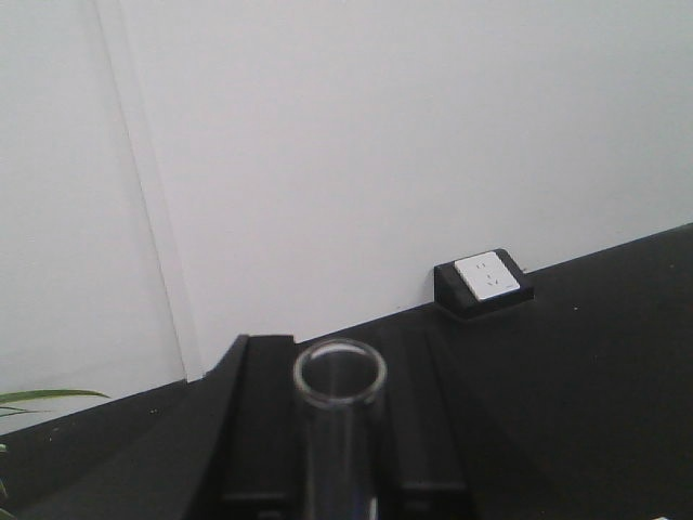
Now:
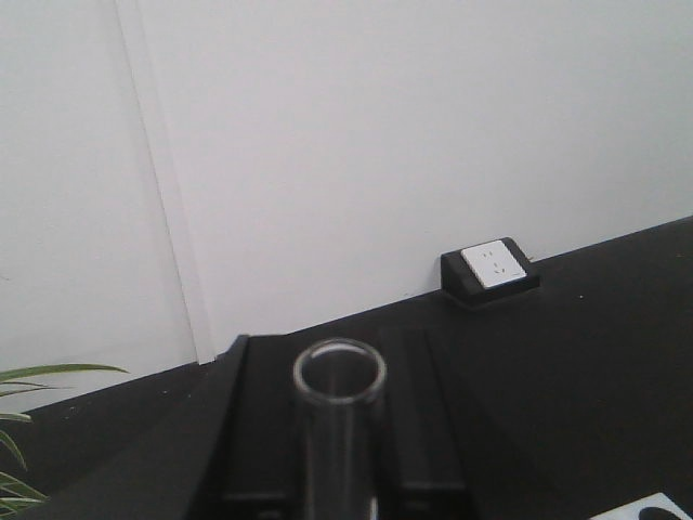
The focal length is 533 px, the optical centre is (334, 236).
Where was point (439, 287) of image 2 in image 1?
[432, 300]
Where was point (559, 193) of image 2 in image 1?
[551, 203]
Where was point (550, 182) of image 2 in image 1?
[542, 192]
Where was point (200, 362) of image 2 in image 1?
[189, 380]
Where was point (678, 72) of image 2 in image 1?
[668, 81]
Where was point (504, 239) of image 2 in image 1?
[497, 251]
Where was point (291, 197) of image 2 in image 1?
[281, 209]
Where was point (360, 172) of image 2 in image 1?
[351, 184]
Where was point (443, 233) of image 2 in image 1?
[436, 244]
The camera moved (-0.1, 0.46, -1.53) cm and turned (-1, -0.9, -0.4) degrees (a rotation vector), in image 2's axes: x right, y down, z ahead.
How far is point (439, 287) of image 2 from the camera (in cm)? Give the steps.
In image 1: (432, 300)
Lens distortion: small
Corrected for the turn = (432, 300) rotated by (1, 0.9, 0.4) degrees = (440, 291)
Parallax in y = 291 − 287 = 4 px, too small to triangulate
Depth by eye ≈ 97.5 cm
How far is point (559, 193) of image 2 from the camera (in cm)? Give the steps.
In image 1: (551, 203)
Lens distortion: small
Corrected for the turn = (551, 203) rotated by (1, 0.9, 0.4) degrees = (561, 195)
Parallax in x = 561 − 559 = 2 px, too small to triangulate
Depth by eye ≈ 102.1 cm
